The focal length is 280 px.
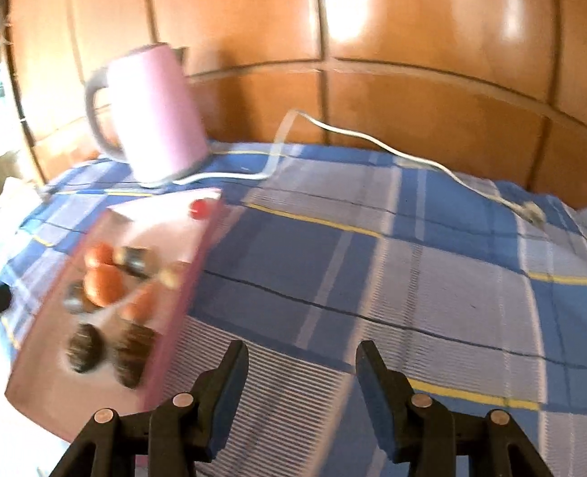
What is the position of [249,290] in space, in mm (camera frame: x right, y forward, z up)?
(-39, 242, -46)

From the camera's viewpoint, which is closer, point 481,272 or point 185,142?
point 481,272

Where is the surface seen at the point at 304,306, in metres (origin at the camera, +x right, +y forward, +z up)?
(0.009, 0.225, -0.057)

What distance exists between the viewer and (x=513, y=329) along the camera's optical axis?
0.592ft

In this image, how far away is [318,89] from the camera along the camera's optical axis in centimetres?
43.8

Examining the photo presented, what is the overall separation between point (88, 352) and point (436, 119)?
0.541 m

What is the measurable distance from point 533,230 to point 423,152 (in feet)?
0.783

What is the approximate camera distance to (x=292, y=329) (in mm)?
209

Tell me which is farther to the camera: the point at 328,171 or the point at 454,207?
the point at 328,171

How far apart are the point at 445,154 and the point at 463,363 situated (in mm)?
369

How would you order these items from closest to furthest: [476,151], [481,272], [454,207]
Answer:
[481,272] → [454,207] → [476,151]

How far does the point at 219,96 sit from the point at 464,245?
0.516m

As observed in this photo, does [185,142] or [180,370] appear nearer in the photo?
[180,370]

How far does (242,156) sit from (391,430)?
1.549 feet

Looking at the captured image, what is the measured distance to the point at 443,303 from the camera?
21.5cm

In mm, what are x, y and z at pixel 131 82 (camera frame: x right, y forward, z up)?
(-246, 324, 247)

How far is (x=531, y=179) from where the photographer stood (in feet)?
1.161

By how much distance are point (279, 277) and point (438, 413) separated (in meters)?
0.202

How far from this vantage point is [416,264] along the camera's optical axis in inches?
9.99

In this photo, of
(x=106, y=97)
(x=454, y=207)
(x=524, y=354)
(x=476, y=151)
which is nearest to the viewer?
(x=524, y=354)

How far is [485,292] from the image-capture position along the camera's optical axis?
21.7cm

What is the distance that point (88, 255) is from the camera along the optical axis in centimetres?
25.3

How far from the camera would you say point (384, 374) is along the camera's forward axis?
82mm
